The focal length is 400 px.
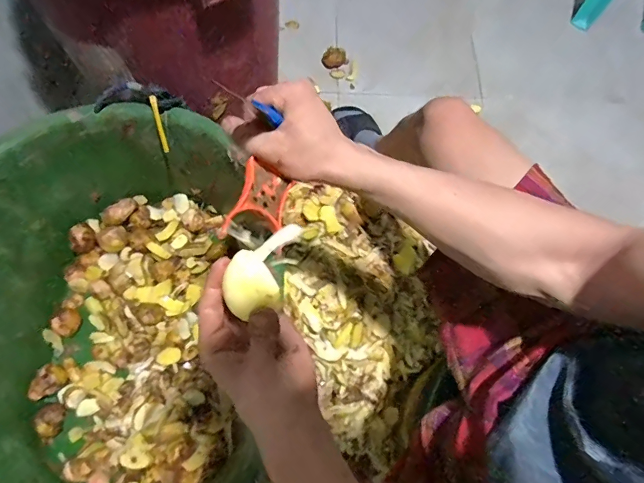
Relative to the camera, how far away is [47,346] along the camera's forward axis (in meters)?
0.80

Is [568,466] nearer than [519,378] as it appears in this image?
Yes

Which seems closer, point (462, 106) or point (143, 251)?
point (462, 106)

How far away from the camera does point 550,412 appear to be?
0.35m

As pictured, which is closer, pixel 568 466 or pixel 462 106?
pixel 568 466

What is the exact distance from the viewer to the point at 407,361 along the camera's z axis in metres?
0.74

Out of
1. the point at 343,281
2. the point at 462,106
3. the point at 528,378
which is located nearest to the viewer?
the point at 528,378

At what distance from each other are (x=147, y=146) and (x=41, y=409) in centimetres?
53.1

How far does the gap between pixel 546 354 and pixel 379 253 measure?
0.44m

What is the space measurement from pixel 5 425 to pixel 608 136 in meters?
1.63

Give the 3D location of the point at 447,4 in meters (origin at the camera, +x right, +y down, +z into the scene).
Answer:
(0.393, -0.742, 1.265)

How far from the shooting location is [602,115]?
1.23 metres

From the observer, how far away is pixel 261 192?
1.199 feet

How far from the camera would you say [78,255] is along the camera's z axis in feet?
2.78

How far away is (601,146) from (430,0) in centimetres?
69.3

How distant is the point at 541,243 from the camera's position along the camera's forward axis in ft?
1.11

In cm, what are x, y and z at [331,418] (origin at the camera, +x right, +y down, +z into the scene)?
(1.8, 32.8, 74.6)

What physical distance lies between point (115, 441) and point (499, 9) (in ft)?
5.08

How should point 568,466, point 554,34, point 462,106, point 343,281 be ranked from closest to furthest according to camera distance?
1. point 568,466
2. point 462,106
3. point 343,281
4. point 554,34

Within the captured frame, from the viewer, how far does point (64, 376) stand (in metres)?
0.78

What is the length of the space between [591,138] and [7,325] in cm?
155.9

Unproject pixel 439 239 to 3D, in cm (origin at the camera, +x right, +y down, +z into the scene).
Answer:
(10.7, -0.2, 37.0)

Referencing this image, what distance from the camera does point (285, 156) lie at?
1.132 feet
